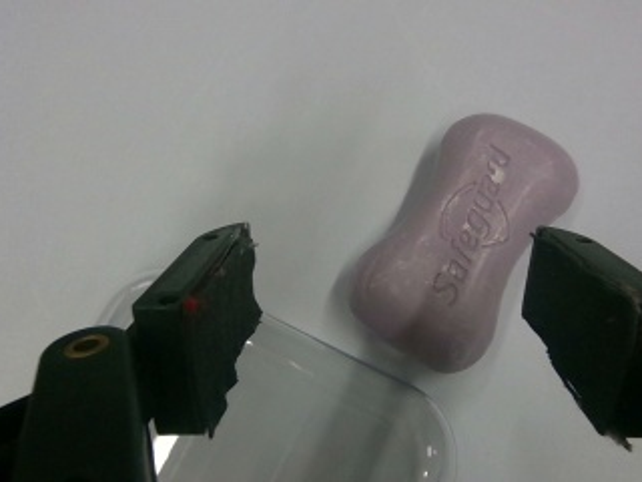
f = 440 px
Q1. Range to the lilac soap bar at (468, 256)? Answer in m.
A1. 0.138 m

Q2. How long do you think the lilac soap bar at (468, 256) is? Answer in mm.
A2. 89 mm

